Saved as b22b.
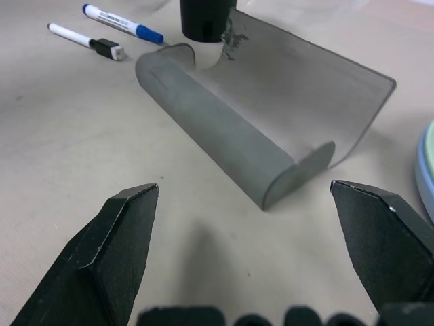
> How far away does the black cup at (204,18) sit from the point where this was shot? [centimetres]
Around 27.1 cm
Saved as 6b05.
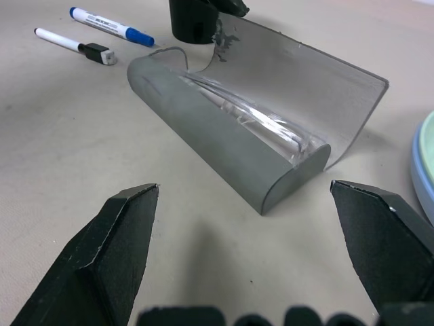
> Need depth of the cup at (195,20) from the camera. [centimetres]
Around 26.7 cm
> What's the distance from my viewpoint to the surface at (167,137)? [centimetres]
Around 17.7 cm
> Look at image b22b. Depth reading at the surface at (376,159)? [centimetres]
Around 17.1 cm
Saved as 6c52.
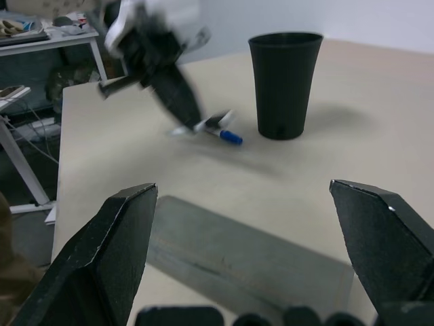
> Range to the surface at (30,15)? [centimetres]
Around 23.9 cm
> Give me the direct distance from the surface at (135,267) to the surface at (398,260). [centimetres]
Around 7.2 cm
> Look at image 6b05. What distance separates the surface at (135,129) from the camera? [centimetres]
Around 18.1 cm
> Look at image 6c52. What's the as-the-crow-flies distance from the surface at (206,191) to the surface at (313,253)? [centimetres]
Around 11.1 cm
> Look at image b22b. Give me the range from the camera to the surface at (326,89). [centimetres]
Around 17.5 cm
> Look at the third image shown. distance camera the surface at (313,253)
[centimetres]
Around 18.8 cm
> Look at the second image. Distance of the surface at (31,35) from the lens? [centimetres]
Around 27.9 cm
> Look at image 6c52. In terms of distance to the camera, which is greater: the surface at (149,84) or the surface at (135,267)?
The surface at (149,84)
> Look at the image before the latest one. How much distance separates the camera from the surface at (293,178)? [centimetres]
Around 13.6 cm
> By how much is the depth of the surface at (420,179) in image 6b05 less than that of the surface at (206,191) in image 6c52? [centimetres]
11.3 cm
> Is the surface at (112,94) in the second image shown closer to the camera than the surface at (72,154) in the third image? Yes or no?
Yes
